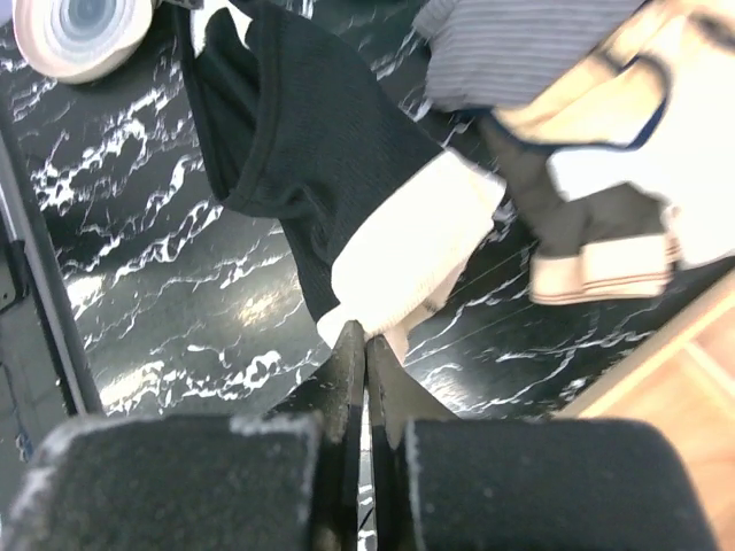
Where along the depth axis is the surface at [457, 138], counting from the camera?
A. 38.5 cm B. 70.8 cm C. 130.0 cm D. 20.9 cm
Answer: A
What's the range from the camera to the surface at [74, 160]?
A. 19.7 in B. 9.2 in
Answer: A
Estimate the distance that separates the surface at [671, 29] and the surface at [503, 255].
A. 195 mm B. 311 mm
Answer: A
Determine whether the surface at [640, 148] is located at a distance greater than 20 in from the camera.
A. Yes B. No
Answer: B
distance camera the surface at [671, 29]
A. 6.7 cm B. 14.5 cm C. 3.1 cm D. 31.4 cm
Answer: D
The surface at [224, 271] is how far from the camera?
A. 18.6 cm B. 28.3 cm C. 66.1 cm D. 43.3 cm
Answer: D
